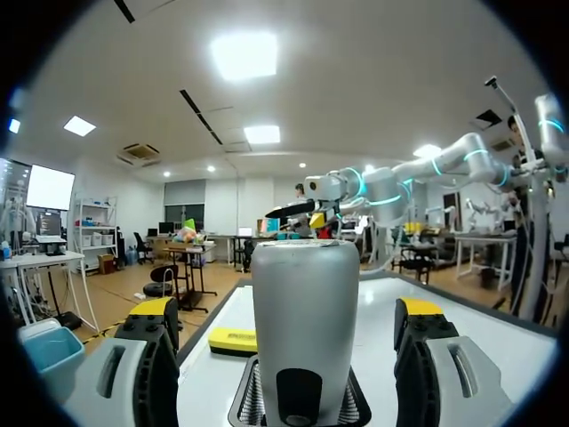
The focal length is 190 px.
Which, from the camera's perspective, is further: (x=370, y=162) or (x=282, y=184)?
(x=282, y=184)

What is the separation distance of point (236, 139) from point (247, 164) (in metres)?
1.144

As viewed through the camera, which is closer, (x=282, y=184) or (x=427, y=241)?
(x=427, y=241)

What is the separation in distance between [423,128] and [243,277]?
14.864ft

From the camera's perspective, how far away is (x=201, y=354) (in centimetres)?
22.2

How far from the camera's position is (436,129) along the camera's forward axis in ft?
7.633

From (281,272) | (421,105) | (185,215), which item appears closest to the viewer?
(281,272)

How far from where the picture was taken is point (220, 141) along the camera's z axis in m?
3.189

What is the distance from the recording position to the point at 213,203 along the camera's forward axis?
5137mm

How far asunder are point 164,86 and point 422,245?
11.909ft

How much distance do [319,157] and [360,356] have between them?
419.6 centimetres

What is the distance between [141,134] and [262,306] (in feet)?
12.252

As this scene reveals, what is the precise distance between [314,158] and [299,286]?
4298 millimetres

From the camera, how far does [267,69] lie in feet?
4.935

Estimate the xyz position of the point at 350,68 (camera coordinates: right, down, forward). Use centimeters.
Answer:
(67.9, -167.8, 148.5)

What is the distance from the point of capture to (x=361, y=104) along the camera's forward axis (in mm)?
2152

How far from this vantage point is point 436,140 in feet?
8.833

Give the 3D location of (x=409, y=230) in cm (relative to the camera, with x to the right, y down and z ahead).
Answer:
(300.2, 26.3, 401.2)

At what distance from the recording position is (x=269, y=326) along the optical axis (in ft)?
0.216

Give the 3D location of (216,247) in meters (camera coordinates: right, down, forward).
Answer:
(-2.099, 0.795, 5.133)

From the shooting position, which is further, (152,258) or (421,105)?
(152,258)

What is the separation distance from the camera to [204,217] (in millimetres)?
5093

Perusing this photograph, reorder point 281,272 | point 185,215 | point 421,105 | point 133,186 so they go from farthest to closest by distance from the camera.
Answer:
1. point 185,215
2. point 133,186
3. point 421,105
4. point 281,272
